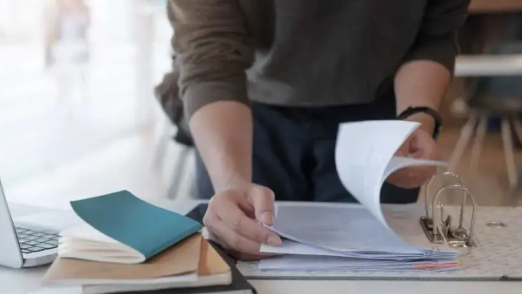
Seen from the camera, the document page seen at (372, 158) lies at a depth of 123 centimetres.
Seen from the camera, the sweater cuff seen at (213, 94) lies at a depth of 151 centimetres.
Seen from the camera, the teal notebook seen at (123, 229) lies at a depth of 110 centimetres.
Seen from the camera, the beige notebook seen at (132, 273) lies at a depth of 106 centimetres.
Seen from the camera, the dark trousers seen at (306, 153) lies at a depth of 169 centimetres.
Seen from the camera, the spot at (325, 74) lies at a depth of 163 centimetres.
